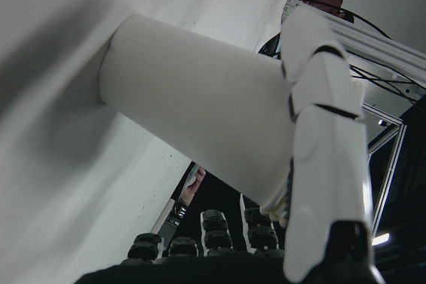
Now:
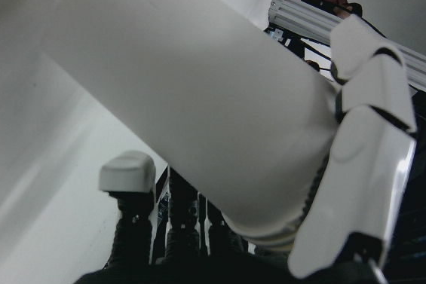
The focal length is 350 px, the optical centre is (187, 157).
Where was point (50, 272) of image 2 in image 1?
[103, 246]
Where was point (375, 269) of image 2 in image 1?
on the gripper
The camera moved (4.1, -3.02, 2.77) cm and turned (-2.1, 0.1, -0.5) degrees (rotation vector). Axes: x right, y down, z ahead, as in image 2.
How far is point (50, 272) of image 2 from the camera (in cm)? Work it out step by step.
Match in image 1: (103, 246)
Lens distortion: small
Corrected for the turn = (103, 246) rotated by (2.1, -0.1, 0.5) degrees = (102, 232)
Parallax in x = 102 − 50 = 52 px
Pixels from centre = 102 − 187 = -85 px
Depth = (focal length × move right − pixels from centre × move ahead) ÷ parallax = (350 × 4.1 − (-85) × 2.77) ÷ 52 = (1435 − (-235.45)) ÷ 52 = 1670.45 ÷ 52 = 32.1 cm
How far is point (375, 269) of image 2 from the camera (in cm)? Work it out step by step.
Match in image 1: it moves with the camera, so can't triangulate
Estimated depth ≈ 7.4 cm
